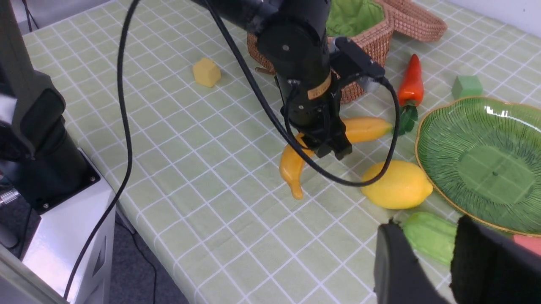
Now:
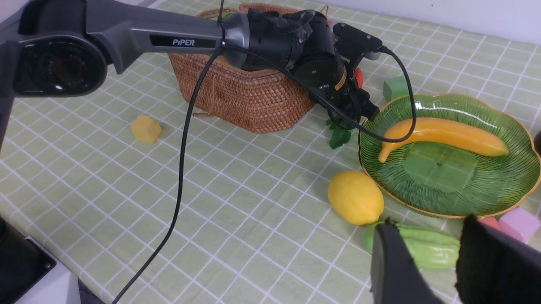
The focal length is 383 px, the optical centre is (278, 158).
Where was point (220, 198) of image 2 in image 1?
[266, 156]
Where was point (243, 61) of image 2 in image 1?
moved
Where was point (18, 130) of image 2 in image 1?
[85, 47]
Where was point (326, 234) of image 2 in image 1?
[363, 215]
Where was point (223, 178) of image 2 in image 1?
[272, 137]
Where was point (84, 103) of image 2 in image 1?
[151, 34]
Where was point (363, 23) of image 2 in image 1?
[445, 14]
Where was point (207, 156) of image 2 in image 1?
[260, 113]
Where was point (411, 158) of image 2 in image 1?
[467, 161]
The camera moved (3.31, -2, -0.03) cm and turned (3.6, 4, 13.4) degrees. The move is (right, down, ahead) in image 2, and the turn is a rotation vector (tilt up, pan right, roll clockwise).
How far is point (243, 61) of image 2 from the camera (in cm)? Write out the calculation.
Same point in image 1: it moved, so can't triangulate
Depth by eye ≈ 41.7 cm
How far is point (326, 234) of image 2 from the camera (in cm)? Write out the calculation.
Same point in image 1: (363, 215)
Lens distortion: small
Corrected for the turn = (363, 215) rotated by (-3.6, -4, -13.4) degrees = (350, 220)
Shift in x = 350 - 326 = 24 px
Pixels from centre = 350 - 278 = 72 px
Depth = (focal length × move right - pixels from centre × move ahead) / shift = (383 × 3.31 - 72 × (-0.03)) / 24 = (1267.73 - (-2.16)) / 24 = 1269.89 / 24 = 52.9 cm
